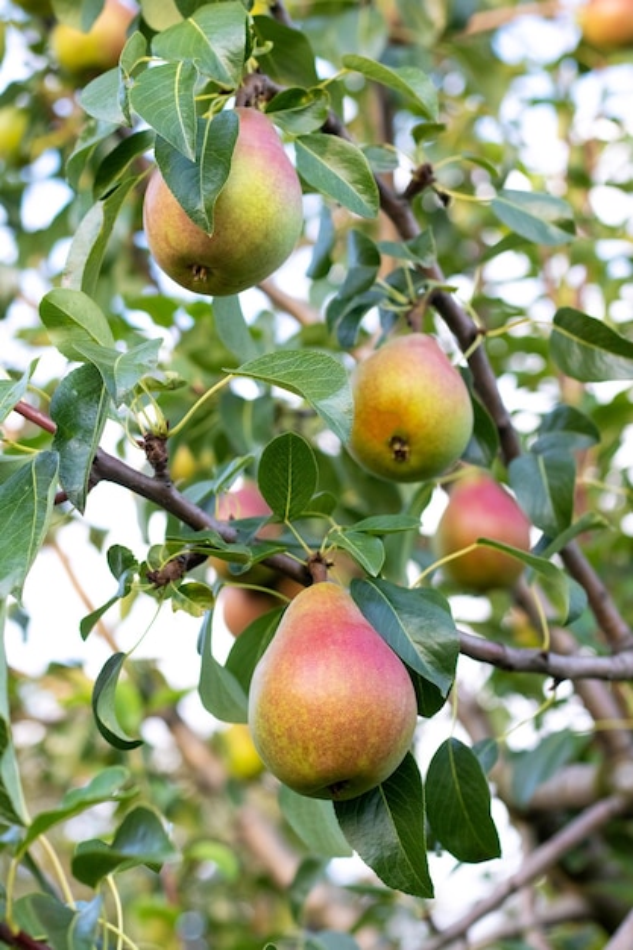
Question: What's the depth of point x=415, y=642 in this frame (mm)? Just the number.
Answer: 747

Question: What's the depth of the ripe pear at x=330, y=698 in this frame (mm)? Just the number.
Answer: 709

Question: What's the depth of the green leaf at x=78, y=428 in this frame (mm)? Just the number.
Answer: 718

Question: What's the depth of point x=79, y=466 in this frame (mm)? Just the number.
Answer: 712

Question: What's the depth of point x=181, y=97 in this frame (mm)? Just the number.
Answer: 714

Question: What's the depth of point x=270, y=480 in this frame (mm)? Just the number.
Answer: 791

